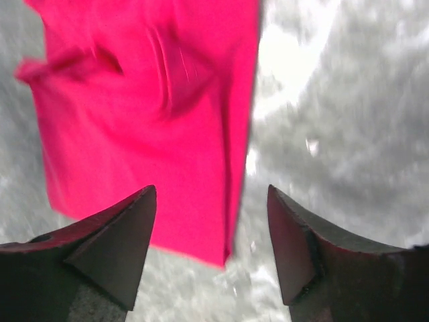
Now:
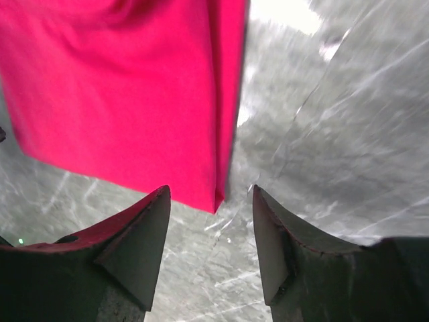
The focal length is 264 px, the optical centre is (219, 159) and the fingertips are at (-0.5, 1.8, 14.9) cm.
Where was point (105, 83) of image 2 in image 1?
[135, 160]
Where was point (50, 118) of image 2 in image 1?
[83, 182]
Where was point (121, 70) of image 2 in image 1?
[150, 152]
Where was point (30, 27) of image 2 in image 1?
[77, 115]
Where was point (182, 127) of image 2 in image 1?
[198, 195]
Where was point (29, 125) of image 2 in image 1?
[62, 186]
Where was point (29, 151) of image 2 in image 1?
[60, 208]
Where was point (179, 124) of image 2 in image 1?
[196, 193]
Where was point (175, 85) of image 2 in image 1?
[193, 166]
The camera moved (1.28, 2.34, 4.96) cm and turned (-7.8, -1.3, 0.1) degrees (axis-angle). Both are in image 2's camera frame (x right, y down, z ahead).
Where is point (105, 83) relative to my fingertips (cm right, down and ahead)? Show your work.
Match in image 1: (135, 160)
Lens distortion: small
With the camera's turn undone = (135, 160) rotated by (7.8, 1.3, -0.1) degrees = (141, 124)
Shift in y = 124 − 83 = 41 px
Pixels from centre = 124 − 159 = -35 px
Depth = (focal length × move down − pixels from centre × move ahead) ÷ shift = (264 × 2.34 − (-35) × 4.96) ÷ 41 = (617.76 − (-173.6)) ÷ 41 = 791.36 ÷ 41 = 19.3 cm
Right of the camera = (x − centre x) × depth ÷ focal length = (105 − 219) × 19.3 ÷ 264 = -8.3 cm
Down from the camera = (y − centre y) × depth ÷ focal length = (83 − 159) × 19.3 ÷ 264 = -5.6 cm
From the fingertips = (right, down, depth) − fingertips = (-8.3, -5.6, 19.3) − (-0.5, 1.8, 14.9) = (-7.8, -7.4, 4.4) cm
Would the fingertips close on that exact spot? no
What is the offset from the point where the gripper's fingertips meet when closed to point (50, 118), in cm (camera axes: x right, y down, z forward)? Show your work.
Match in image 1: (83, 182)
Lens distortion: small
With the camera's turn undone = (83, 182) rotated by (7.8, 1.3, -0.1) degrees = (91, 146)
Shift in x = 91 − 50 = 41 px
Pixels from centre = 91 − 219 = -128 px
Depth = (focal length × move right − pixels from centre × move ahead) ÷ shift = (264 × 1.28 − (-128) × 4.96) ÷ 41 = (337.92 − (-634.88)) ÷ 41 = 972.8 ÷ 41 = 23.7 cm
Right of the camera ≈ -15.4 cm
Down from the camera ≈ -3.8 cm
From the fingertips = (right, down, depth) − fingertips = (-15.4, -3.8, 23.7) − (-0.5, 1.8, 14.9) = (-14.9, -5.6, 8.8) cm
Would the fingertips close on that exact spot? no
